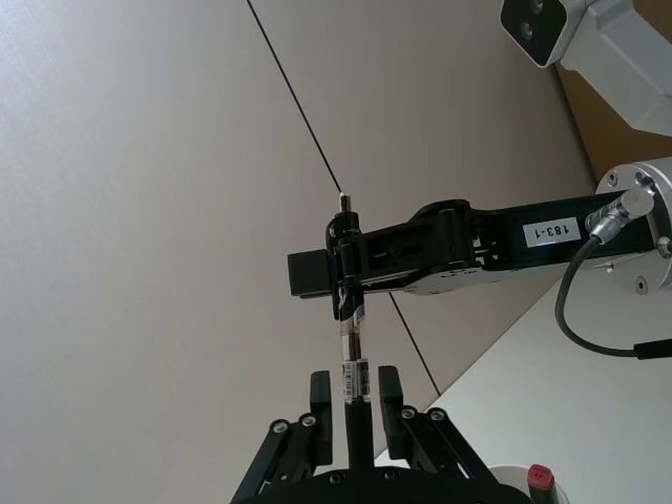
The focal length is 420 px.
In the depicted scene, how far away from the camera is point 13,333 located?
1.265ft

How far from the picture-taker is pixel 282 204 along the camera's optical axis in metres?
0.534

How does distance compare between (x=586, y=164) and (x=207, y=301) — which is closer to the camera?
(x=207, y=301)

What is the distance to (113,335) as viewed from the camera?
42.5cm

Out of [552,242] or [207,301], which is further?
[207,301]

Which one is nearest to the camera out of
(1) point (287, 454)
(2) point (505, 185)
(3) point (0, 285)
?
(1) point (287, 454)

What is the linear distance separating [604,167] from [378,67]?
1.783 ft

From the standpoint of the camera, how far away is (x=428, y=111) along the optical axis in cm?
67.3

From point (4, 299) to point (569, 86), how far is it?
3.189 feet

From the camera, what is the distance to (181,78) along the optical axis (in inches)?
19.03

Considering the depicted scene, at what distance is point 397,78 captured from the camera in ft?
2.119

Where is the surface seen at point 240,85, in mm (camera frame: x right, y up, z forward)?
(-122, 202, 520)

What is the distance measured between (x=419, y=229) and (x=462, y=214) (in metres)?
0.016

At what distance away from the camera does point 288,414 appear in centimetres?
50.9

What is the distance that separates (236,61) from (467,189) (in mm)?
415

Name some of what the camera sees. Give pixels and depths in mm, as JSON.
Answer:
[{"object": "pen", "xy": [354, 368], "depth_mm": 171}]

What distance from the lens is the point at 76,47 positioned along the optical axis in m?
0.432

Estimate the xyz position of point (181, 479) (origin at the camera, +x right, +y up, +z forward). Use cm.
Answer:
(-16.9, -25.2, 44.3)
